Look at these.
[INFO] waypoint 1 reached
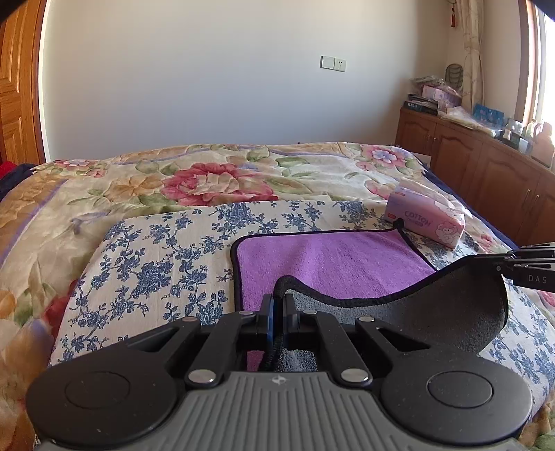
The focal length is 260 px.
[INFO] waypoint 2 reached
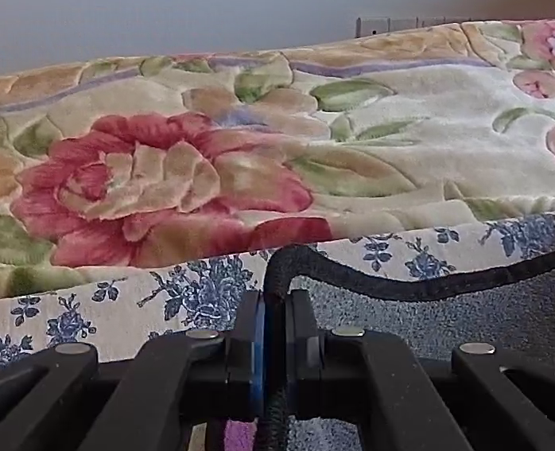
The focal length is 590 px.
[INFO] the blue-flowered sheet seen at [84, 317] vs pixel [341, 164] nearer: the blue-flowered sheet seen at [84, 317]
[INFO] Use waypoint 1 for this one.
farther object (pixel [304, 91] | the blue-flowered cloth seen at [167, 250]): pixel [304, 91]
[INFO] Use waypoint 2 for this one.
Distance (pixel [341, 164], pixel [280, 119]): 10.6 cm
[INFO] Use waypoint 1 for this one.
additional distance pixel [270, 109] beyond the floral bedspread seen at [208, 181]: 80.5 cm
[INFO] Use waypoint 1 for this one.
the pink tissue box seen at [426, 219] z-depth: 39.7 cm
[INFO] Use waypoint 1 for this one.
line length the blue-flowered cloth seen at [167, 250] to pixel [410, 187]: 39.9 cm
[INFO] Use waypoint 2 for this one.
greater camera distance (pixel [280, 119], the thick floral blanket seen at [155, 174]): pixel [280, 119]
